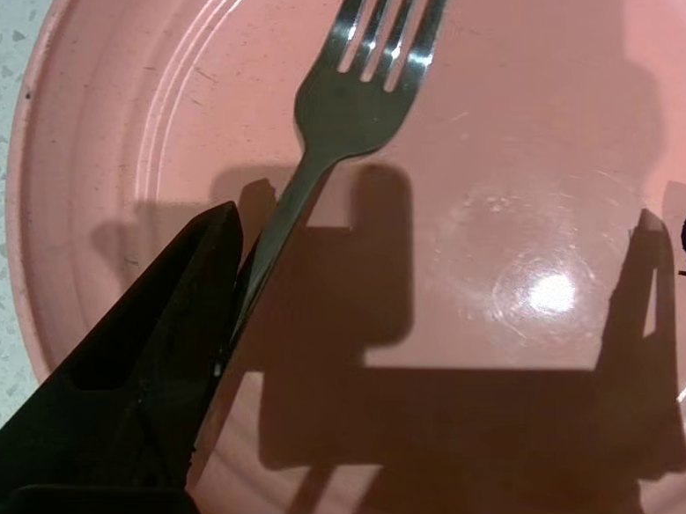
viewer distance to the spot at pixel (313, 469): 132mm
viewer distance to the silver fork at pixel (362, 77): 134mm
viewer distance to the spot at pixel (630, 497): 121mm
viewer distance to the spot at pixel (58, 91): 123mm
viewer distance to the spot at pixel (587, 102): 123mm
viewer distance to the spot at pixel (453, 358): 129mm
